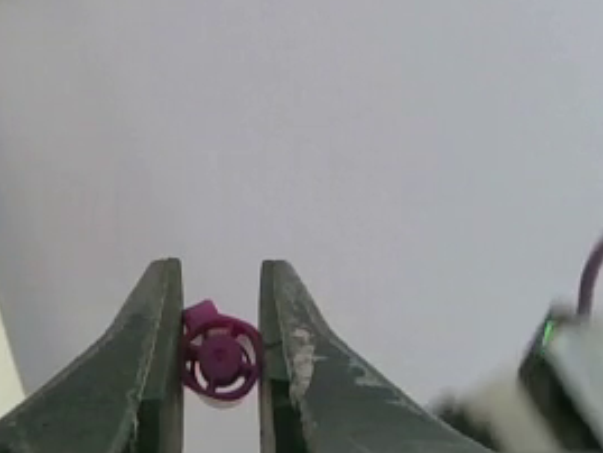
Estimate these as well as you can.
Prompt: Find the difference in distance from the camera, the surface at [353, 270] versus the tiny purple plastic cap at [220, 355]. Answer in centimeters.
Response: 68 cm

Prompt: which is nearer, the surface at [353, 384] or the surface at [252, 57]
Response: The surface at [353, 384]

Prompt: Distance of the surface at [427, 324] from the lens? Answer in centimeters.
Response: 80 cm

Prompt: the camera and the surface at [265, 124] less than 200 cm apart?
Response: Yes

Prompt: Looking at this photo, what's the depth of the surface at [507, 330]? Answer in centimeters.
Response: 79 cm

